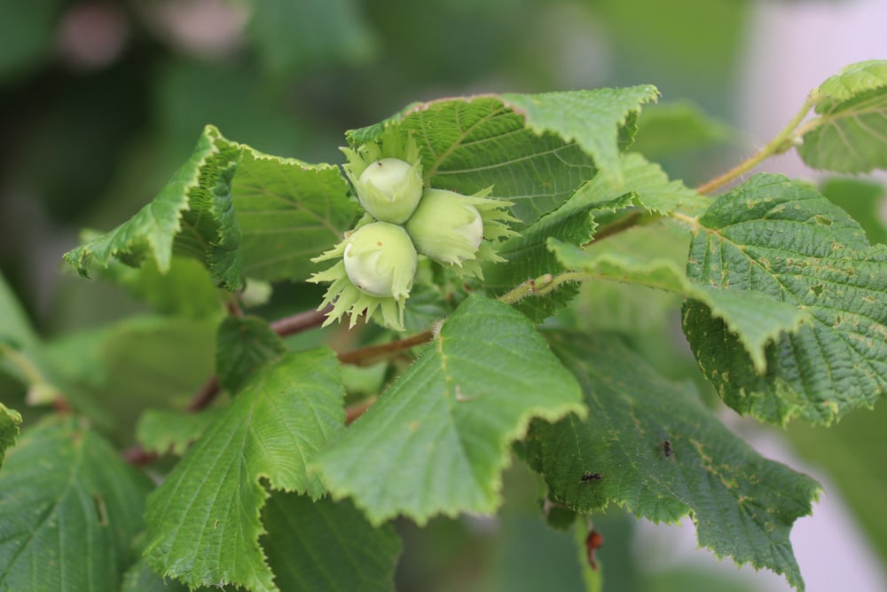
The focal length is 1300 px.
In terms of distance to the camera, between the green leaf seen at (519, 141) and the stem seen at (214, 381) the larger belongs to the stem.
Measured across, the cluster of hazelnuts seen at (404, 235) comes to 4.0 cm.
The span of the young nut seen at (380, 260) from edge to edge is 1.4 cm.
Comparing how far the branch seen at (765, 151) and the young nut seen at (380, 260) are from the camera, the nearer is the young nut.
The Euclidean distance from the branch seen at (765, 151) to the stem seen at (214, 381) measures 14.3 cm.
